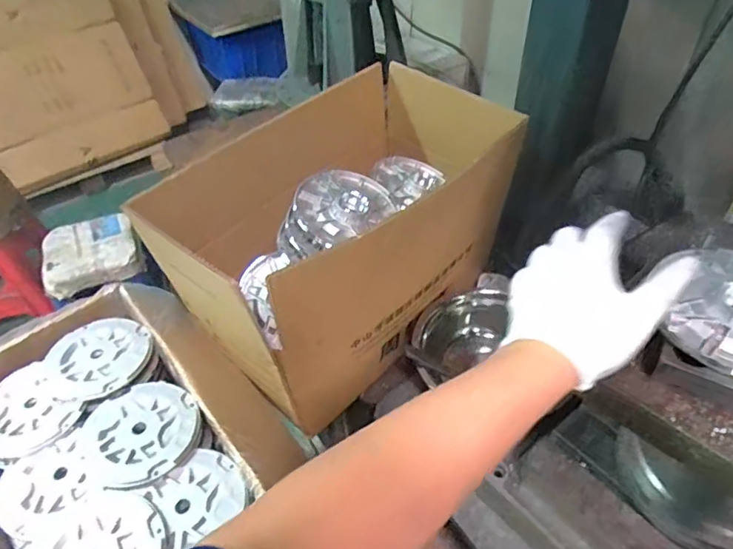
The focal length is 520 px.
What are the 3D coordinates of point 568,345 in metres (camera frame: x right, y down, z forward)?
(0.143, 0.050, 0.367)

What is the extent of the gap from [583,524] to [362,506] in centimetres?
35.1

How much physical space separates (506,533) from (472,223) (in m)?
0.41

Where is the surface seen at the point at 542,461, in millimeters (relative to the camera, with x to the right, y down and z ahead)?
(207, 221, 610)

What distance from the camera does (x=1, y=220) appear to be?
5.332 feet

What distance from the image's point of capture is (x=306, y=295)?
1.896ft

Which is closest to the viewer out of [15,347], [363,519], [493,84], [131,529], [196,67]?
[363,519]

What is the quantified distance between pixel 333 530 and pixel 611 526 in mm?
380

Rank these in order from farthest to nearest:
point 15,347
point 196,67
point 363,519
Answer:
point 196,67, point 15,347, point 363,519

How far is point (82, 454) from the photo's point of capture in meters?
0.61

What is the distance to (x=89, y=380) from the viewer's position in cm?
67.7

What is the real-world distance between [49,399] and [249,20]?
1936mm

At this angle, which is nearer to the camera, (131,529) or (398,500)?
(398,500)

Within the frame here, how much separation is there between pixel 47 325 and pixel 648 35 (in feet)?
4.28

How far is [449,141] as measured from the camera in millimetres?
846

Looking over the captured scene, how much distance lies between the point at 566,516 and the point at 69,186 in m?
2.21

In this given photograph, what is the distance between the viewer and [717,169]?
3.774ft

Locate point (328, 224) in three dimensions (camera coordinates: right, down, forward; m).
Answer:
(-0.046, -0.061, 0.630)

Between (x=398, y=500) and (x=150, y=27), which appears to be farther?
(x=150, y=27)

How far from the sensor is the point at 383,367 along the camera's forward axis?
0.79 metres

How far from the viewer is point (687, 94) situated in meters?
1.13

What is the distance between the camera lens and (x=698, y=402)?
0.39 meters

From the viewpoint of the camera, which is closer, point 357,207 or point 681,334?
point 681,334
